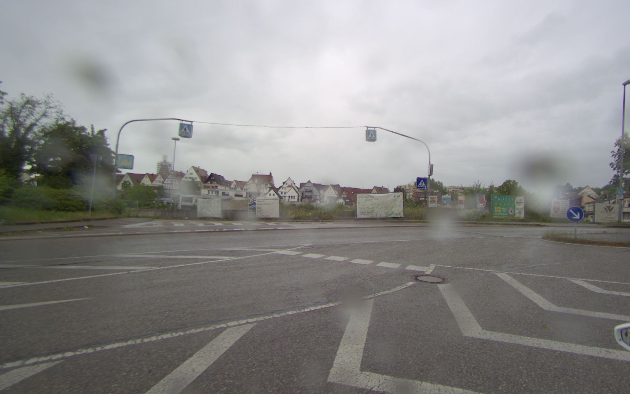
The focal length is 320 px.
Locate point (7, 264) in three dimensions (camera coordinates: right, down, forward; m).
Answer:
(-6.29, 1.27, 6.56)

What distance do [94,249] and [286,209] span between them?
826 inches

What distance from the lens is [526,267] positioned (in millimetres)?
7176

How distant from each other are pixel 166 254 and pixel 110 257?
1155 mm

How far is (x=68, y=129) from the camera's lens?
2198cm

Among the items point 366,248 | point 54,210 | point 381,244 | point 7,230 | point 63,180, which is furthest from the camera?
point 63,180

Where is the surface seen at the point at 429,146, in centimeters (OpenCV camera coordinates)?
(823, -375, 2380)

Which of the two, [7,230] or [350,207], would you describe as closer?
[7,230]

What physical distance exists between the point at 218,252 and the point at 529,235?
39.9 feet

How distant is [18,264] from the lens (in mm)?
6532

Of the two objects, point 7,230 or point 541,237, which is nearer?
point 7,230

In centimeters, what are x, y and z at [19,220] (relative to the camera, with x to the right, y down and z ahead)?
(-1186, 79, 1288)

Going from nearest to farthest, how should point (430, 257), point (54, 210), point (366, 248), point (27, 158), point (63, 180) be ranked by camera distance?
point (430, 257) < point (366, 248) < point (54, 210) < point (63, 180) < point (27, 158)

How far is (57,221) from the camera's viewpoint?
45.0 ft

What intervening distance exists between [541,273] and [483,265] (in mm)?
1093

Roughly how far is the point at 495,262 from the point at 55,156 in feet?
85.8

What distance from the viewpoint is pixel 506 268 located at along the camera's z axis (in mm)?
7132

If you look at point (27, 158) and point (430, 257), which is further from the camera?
point (27, 158)

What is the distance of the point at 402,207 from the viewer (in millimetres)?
24723

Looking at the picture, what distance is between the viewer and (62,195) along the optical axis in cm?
1596

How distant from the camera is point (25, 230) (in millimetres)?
11389

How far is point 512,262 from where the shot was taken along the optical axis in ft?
25.3

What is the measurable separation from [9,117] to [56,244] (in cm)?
1380
